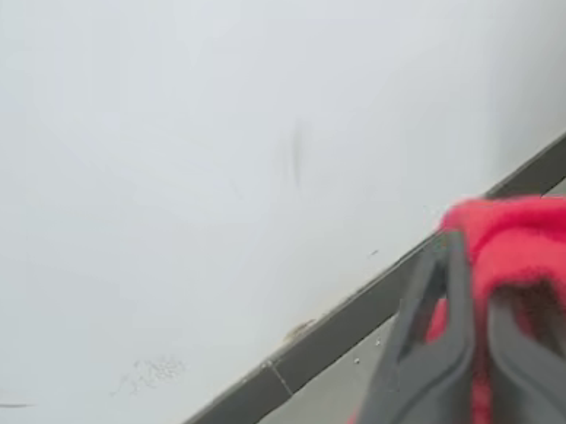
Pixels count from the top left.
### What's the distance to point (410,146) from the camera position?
Along the camera's viewing axis, point (410,146) is 626mm out.

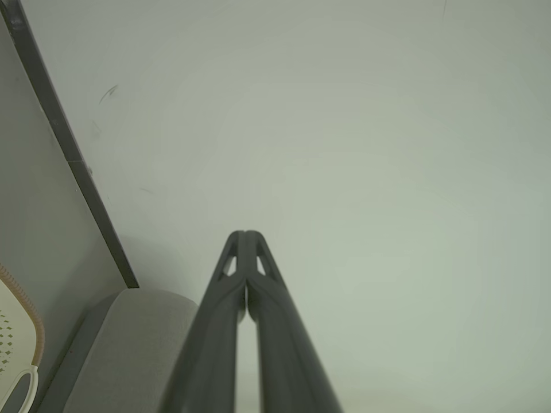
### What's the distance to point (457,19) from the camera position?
Along the camera's viewing axis, point (457,19) is 607mm out.

